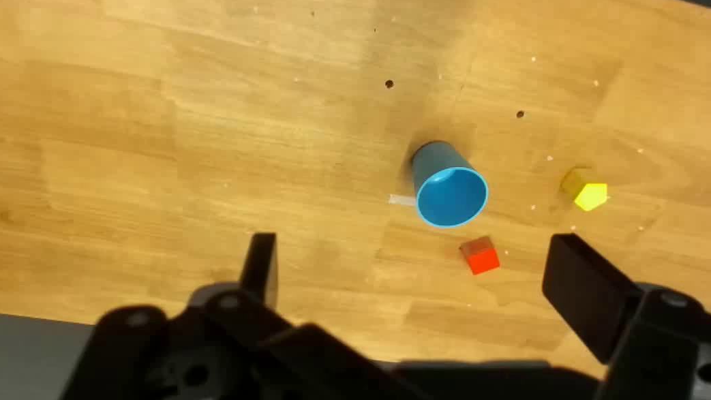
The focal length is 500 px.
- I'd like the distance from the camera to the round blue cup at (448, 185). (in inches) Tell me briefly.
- 24.8 inches, roughly.
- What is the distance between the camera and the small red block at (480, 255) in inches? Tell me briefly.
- That's 27.1 inches.
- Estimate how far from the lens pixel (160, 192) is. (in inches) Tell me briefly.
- Approximately 24.7 inches.
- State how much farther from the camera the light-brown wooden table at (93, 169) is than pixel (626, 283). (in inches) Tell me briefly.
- The gap is 18.7 inches.
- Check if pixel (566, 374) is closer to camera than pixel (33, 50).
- Yes.
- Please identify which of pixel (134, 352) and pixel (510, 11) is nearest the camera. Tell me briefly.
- It looks like pixel (134, 352) is nearer.
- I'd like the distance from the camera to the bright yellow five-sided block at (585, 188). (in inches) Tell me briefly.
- Close to 24.8 inches.
